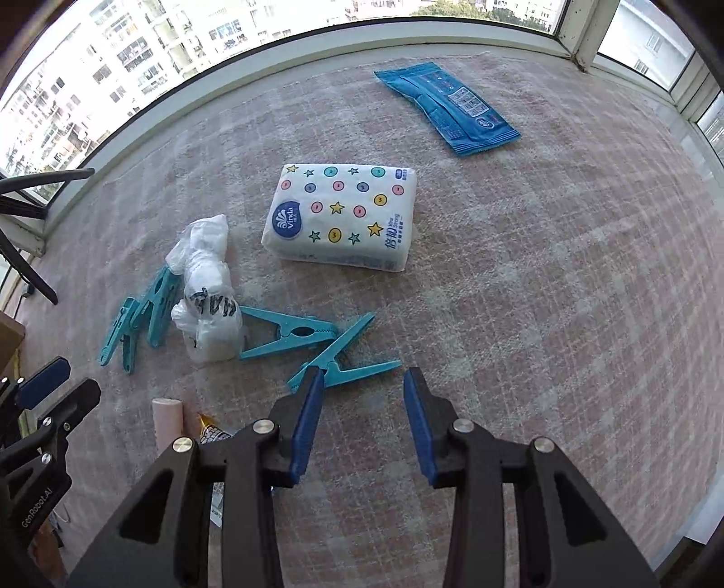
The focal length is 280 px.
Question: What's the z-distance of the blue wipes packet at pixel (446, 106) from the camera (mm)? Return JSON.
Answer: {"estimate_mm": 172}

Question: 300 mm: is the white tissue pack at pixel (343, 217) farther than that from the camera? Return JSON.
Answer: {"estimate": false}

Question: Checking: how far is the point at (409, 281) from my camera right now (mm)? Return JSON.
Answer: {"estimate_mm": 149}

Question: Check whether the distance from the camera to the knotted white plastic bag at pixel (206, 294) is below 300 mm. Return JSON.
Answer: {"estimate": true}

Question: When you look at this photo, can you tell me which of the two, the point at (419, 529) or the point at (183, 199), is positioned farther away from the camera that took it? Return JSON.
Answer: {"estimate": "point at (183, 199)"}

